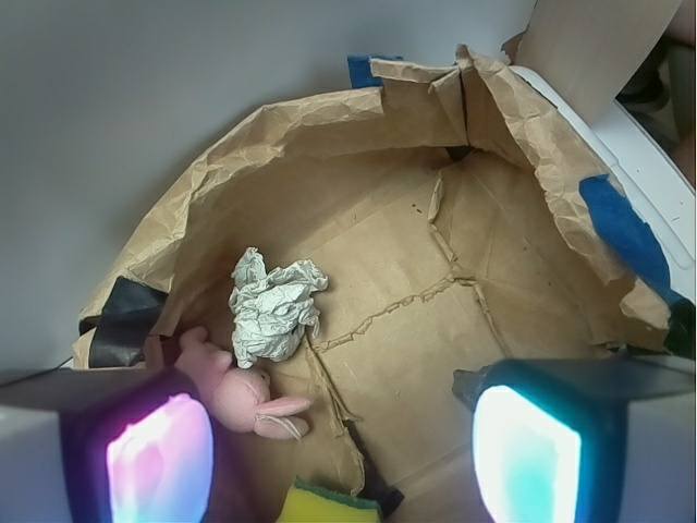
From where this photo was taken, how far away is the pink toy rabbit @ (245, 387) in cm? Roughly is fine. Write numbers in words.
twenty centimetres
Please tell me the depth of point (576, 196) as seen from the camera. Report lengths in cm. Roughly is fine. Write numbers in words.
thirteen centimetres
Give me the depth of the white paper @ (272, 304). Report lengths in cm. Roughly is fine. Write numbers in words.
twenty centimetres
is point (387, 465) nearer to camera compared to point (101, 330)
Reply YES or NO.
NO
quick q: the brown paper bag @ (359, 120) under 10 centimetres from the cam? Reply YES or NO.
NO
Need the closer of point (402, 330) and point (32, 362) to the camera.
point (402, 330)
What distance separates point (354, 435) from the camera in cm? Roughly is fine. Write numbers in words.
twenty-two centimetres
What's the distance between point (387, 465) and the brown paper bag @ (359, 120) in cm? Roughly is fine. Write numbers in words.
twenty centimetres
